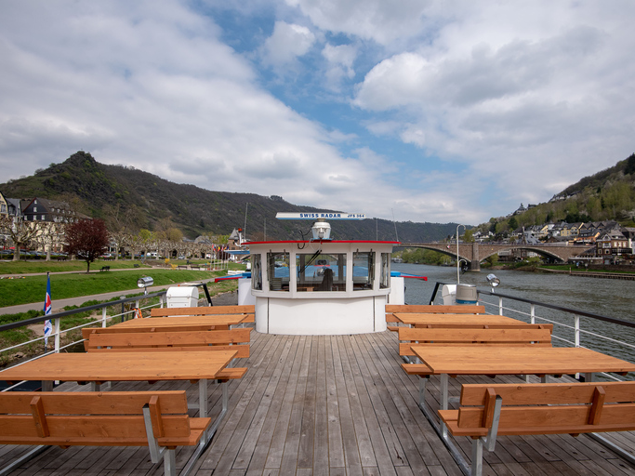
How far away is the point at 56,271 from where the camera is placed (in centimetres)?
2807

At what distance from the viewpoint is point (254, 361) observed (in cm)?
539

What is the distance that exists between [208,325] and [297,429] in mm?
1985

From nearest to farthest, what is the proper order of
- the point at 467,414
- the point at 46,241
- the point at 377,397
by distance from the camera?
1. the point at 467,414
2. the point at 377,397
3. the point at 46,241

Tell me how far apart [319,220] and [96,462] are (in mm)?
5039

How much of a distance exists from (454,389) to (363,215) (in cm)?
402

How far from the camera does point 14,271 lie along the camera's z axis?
24981 mm

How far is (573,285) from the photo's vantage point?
130 feet

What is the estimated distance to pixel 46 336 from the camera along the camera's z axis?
207 inches

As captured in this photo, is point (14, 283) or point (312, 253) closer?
point (312, 253)

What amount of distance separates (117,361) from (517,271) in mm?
78621

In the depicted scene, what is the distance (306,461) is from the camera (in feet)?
9.02

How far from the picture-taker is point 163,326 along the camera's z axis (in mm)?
4670

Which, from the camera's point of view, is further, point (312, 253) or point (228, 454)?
point (312, 253)

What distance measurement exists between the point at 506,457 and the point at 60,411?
127 inches

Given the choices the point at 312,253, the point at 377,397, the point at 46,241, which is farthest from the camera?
the point at 46,241

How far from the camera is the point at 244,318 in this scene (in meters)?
5.48

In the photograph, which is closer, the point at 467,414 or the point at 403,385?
the point at 467,414

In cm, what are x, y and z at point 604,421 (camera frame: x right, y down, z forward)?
(191, 122, 221)

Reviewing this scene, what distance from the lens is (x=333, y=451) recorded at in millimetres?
2886

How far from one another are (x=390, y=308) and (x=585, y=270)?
224 ft

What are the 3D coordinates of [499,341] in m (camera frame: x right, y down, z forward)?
(2.26, 1.29, 4.17)

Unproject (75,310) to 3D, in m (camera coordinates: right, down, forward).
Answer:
(-2.95, 0.90, 4.36)
